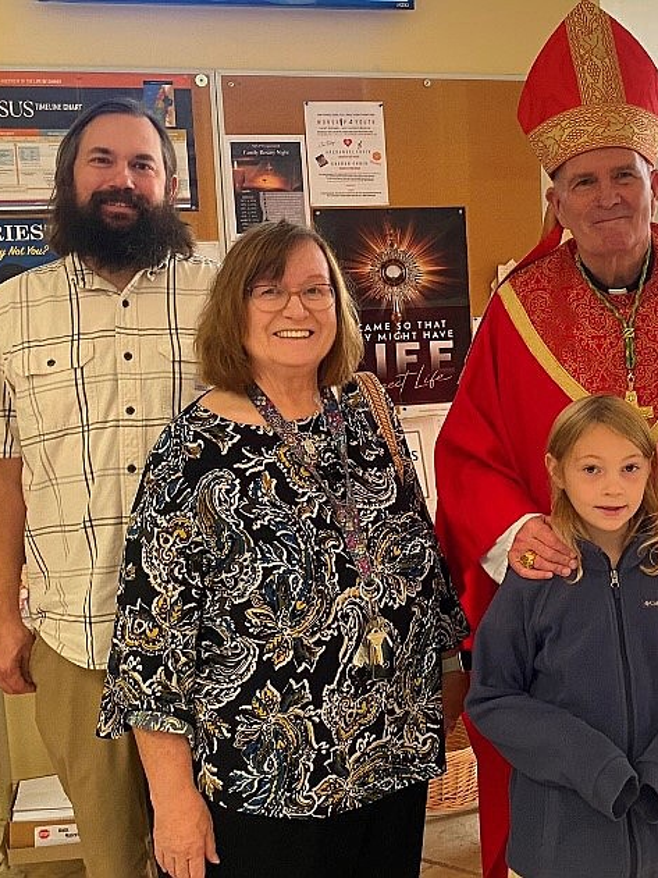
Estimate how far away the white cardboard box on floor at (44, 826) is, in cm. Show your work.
Edges: (43, 776), (43, 863)
Real size ≈ 20.3 cm
Size in pixels = 863 - 776 = 87 px
Focal length ≈ 1200 px
Depth = focal length * real size / size in pixels = 1200 * 20.3 / 87 = 280.0 cm
